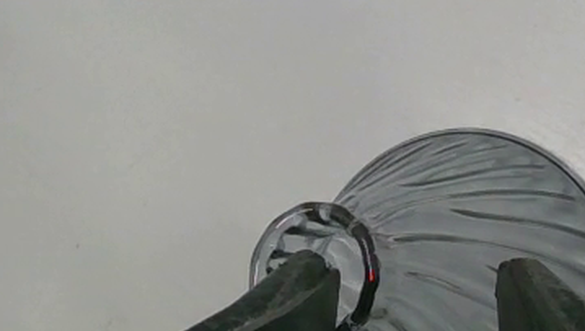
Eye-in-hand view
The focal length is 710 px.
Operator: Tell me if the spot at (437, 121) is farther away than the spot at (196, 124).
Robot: No.
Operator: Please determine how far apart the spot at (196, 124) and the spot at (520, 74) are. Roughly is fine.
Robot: 13 cm.
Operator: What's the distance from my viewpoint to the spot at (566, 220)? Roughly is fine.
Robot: 20 cm.
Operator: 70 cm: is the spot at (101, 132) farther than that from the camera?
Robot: No.
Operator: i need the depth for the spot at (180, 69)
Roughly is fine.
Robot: 30 cm.
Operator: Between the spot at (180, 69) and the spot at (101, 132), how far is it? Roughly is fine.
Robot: 5 cm.
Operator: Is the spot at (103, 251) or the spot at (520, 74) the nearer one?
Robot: The spot at (520, 74).
